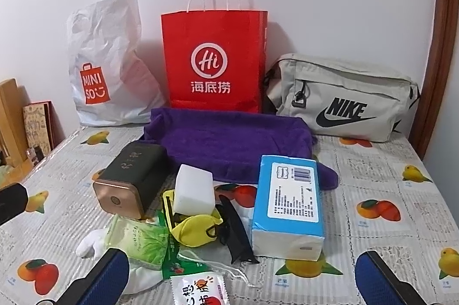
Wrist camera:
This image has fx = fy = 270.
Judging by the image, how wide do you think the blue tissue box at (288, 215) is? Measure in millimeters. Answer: My estimate is 87 mm.
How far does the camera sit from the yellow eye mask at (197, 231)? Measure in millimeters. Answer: Roughly 327 mm from the viewpoint.
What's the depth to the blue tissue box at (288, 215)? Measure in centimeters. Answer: It's 32.2 cm away.
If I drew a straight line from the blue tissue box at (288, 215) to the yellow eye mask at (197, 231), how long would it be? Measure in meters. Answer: Around 0.115 m.
